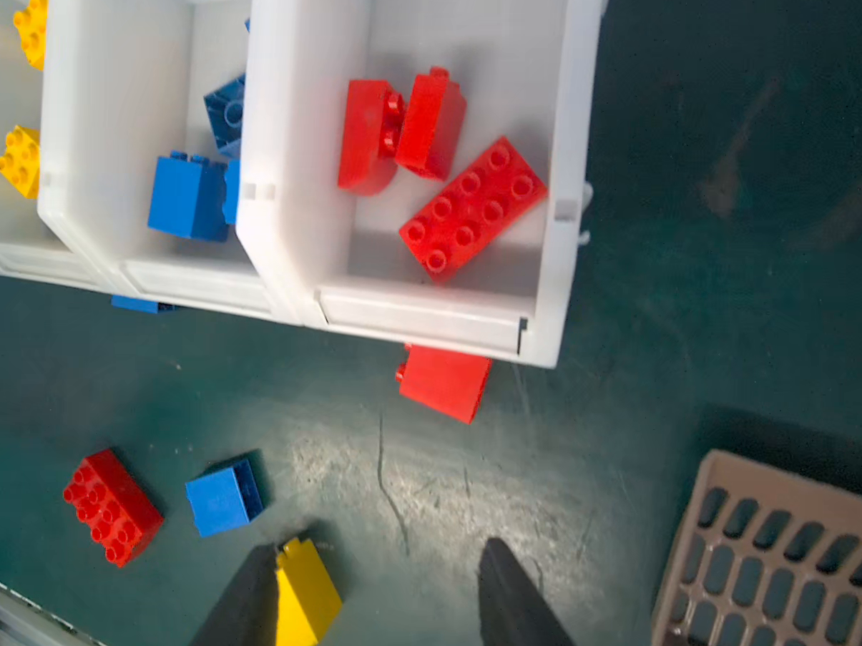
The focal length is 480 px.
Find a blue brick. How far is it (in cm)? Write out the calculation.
Location: (138, 302)
Opposite edges: (112, 301), (174, 310)
Size in pixels = √((174 − 112)² + (310 − 301)²) = 63 px
Actual size ≈ 4.0 cm
Distance = focal length × actual size / size in pixels = 480 × 4.0 / 63 = 30.5 cm
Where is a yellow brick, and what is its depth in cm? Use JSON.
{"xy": [309, 597], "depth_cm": 25.8}
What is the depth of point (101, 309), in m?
0.339
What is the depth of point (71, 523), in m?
0.354
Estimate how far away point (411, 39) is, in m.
0.249
